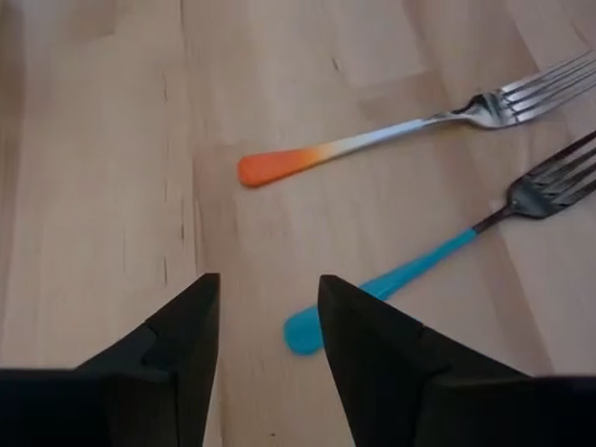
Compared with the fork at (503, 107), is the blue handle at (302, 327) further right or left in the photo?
Left

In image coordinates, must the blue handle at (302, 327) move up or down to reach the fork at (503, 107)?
Up

